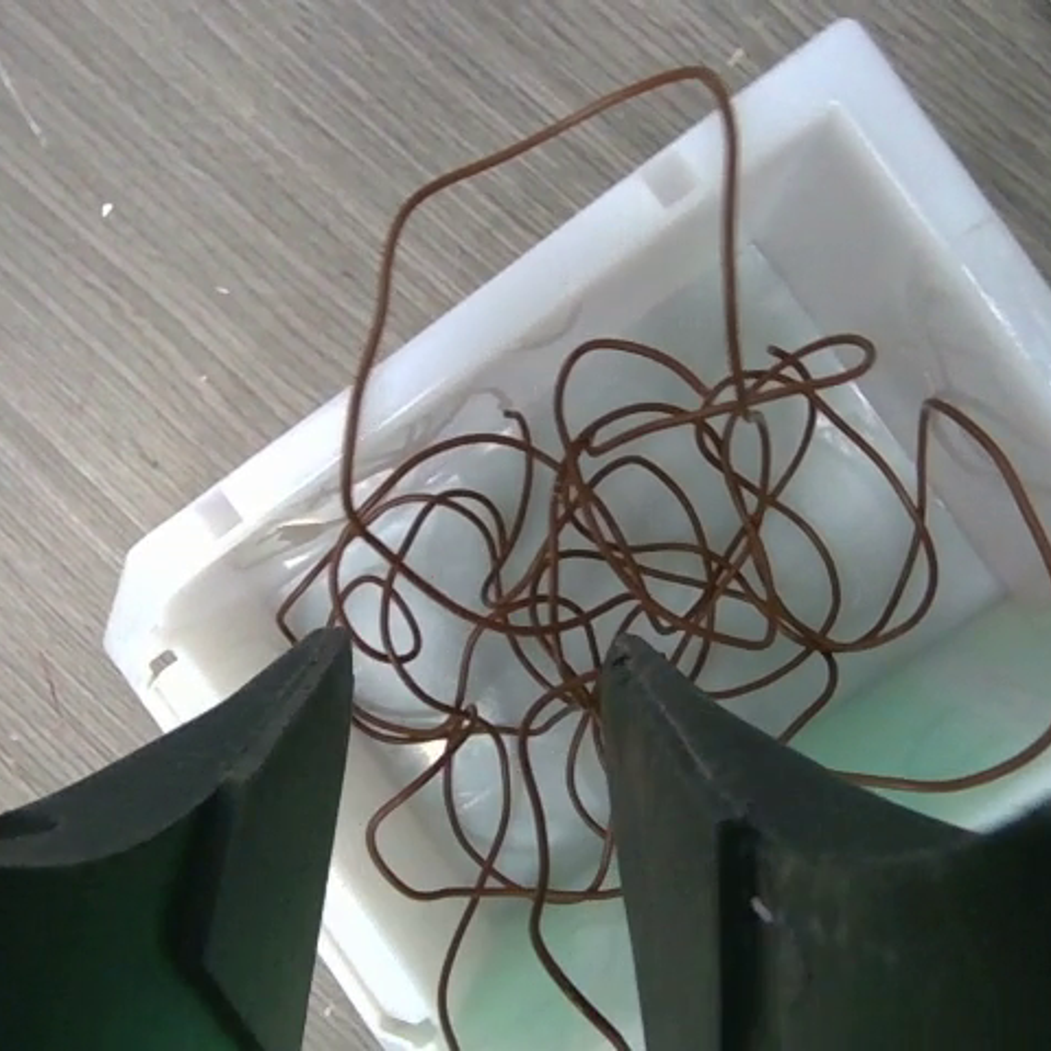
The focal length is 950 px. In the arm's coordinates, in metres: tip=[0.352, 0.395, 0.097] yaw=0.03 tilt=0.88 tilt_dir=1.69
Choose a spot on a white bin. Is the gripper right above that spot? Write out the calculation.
White bin: pixel (879, 250)
Going straight down, the gripper lands at: (509, 616)
Error right in the picture ≈ 0.065 m
Error up in the picture ≈ 0.064 m
Picture right, in the arm's axes = (cos(yaw), sin(yaw)) = (cos(0.03), sin(0.03)) = (1.000, 0.030)
Picture up, in the arm's axes = (-sin(yaw), cos(yaw)) = (-0.030, 1.000)
Move = error right × picture right + error up × picture up = 0.065 × (1.000, 0.030) + 0.064 × (-0.030, 1.000) = (0.063, 0.066) m
Target = tip + move = (0.352, 0.395) + (0.063, 0.066) = (0.415, 0.461) m
Length of the move = √(0.063² + 0.066²) = 0.091 m
Lined up (within 0.02 m)? 0.091 ≥ 0.02, so no
